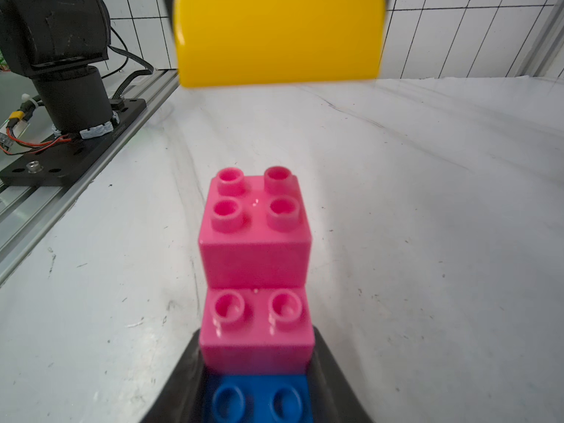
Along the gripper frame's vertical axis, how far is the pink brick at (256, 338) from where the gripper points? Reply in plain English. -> The up/down move of the end effector in its own frame that lines it up with the pink brick at (256, 338) is 2.7 cm up.
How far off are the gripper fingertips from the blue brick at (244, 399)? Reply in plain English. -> From the end effector fingertips to the blue brick at (244, 399) it is 2.6 cm.
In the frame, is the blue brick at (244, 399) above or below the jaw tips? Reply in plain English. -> The blue brick at (244, 399) appears below the jaw tips in the frame.
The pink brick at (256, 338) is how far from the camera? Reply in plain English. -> The z-distance from the camera to the pink brick at (256, 338) is 6.7 cm.
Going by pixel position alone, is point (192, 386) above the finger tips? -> No.
